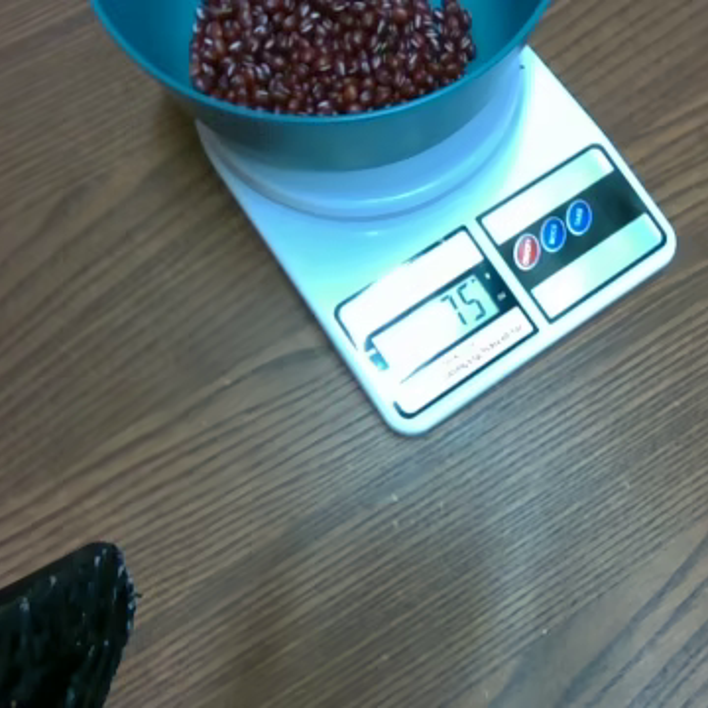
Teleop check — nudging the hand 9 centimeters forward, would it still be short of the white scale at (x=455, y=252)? Yes
